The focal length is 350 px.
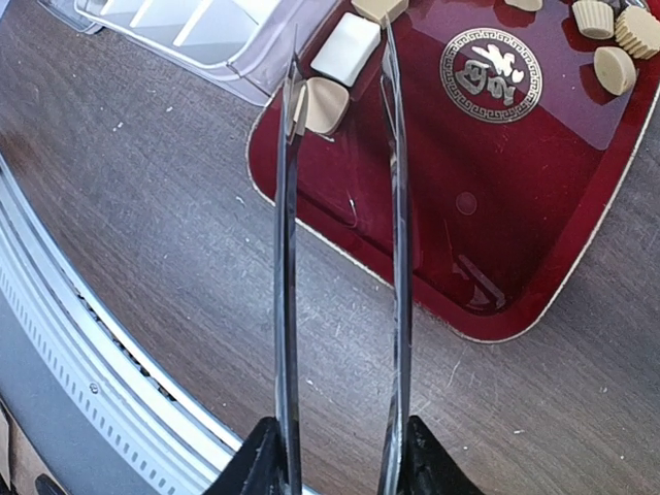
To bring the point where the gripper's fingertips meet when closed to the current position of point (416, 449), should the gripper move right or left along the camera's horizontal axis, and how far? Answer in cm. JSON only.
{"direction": "right", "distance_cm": 1.8}

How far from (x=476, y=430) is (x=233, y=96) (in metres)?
0.241

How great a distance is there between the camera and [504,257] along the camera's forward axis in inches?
6.26

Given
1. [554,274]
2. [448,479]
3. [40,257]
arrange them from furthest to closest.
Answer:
[40,257], [554,274], [448,479]

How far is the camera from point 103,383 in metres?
0.234

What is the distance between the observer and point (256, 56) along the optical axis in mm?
134

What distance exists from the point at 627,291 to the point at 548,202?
0.071 meters

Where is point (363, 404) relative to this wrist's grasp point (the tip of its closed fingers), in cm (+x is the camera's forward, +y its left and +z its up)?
(9.2, -1.4, -3.6)

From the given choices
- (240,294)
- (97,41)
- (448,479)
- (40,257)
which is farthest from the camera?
(40,257)

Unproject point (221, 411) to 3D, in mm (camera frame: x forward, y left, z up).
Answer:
(209, 77, -112)

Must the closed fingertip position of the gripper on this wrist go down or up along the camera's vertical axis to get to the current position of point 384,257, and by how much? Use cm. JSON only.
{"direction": "up", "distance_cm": 4.8}

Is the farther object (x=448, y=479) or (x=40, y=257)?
(x=40, y=257)

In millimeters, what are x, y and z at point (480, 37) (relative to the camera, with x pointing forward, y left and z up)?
(152, -77, 110)

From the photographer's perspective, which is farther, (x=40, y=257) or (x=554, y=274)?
(x=40, y=257)

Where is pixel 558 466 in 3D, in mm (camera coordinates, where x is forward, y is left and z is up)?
(156, -139, -138)

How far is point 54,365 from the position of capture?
255 millimetres

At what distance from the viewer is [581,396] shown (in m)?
0.152

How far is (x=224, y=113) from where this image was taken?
7.61 inches

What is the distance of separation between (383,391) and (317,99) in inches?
6.24

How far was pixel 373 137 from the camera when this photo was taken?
6.71 inches

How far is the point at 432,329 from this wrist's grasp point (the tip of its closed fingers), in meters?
0.094

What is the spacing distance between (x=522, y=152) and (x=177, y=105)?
20.7 centimetres

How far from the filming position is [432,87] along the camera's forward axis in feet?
0.528

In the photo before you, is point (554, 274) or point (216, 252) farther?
point (216, 252)

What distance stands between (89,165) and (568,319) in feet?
1.127

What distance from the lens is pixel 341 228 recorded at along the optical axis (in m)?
0.173

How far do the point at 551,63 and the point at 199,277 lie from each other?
0.238m
